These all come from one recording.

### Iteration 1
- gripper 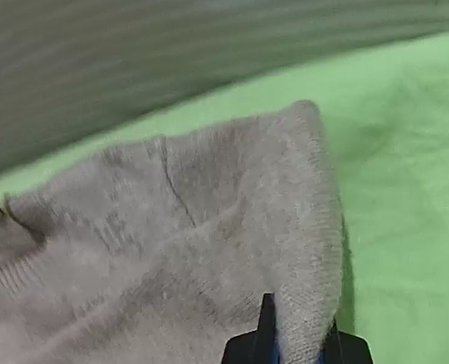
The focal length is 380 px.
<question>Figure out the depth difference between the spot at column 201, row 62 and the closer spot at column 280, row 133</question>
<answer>4.3cm</answer>
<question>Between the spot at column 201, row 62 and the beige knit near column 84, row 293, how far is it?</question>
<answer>13.8cm</answer>

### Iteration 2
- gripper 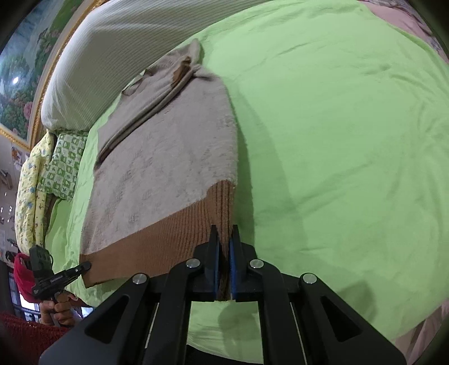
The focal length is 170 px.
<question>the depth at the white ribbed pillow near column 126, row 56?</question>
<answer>37.0cm</answer>

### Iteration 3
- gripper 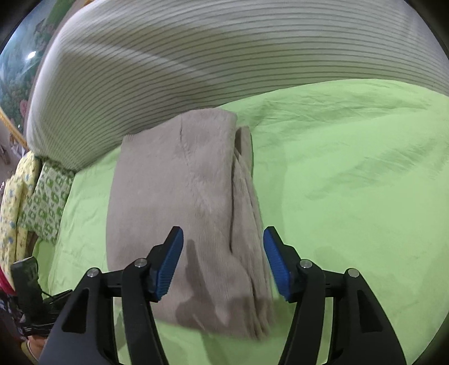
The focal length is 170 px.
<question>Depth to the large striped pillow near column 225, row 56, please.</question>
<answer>18.6cm</answer>
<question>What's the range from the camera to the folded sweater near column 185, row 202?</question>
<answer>17.2cm</answer>
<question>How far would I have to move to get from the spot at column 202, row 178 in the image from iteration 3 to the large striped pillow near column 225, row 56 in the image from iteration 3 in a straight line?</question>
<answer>16.9cm</answer>
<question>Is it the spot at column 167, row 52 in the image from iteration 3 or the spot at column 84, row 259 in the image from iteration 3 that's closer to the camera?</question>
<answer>the spot at column 167, row 52 in the image from iteration 3</answer>
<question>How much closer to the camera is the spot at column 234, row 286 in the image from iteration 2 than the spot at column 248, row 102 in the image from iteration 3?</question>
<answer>16.5cm</answer>
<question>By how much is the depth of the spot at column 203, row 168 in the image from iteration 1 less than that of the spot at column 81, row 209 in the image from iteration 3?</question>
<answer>20.0cm</answer>
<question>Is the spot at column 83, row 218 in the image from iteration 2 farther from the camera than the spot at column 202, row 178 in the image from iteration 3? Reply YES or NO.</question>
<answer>YES</answer>
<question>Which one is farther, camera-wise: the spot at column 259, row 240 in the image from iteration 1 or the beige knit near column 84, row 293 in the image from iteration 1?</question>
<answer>the beige knit near column 84, row 293 in the image from iteration 1</answer>
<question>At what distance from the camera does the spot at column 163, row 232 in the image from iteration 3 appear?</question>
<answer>16.9cm</answer>
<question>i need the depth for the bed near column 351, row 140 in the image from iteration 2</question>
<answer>12.7cm</answer>
